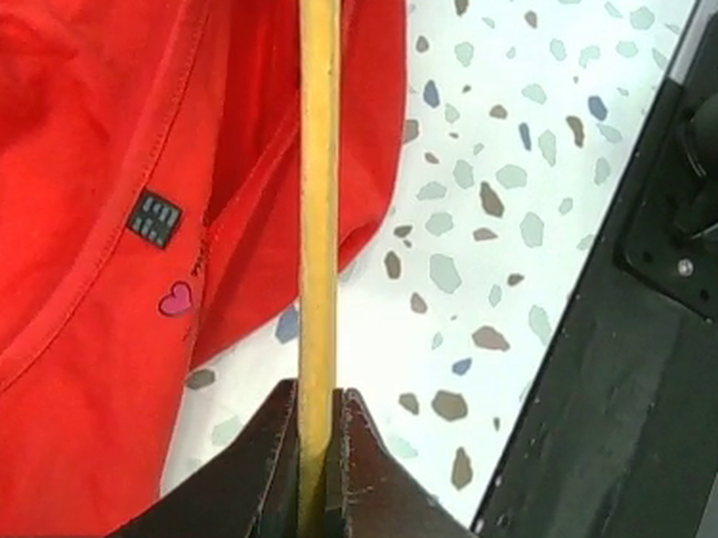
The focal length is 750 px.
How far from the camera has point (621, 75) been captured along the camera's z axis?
1.454ft

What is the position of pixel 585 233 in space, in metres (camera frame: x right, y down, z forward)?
(0.125, -0.019, 0.410)

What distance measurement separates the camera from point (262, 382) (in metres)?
0.34

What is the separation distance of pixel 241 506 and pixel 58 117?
11.07 inches

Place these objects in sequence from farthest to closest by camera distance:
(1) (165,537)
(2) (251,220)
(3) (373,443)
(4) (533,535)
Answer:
(4) (533,535), (2) (251,220), (3) (373,443), (1) (165,537)

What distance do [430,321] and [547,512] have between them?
109mm

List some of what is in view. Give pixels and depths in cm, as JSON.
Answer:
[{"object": "thin yellow bar", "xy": [316, 102], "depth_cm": 11.8}]

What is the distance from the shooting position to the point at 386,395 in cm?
35.5

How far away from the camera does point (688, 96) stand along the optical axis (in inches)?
17.44

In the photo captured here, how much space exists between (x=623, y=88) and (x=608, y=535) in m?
0.25

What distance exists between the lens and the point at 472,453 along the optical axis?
361mm

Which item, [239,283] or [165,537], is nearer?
[165,537]

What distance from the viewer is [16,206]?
30.8 cm

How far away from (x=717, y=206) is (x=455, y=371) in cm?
18.3

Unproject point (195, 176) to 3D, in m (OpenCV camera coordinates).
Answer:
(-0.062, -0.035, 0.284)

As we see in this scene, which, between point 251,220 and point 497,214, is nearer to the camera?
point 251,220

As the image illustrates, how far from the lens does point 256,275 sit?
32.9cm

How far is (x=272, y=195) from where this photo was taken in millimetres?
324
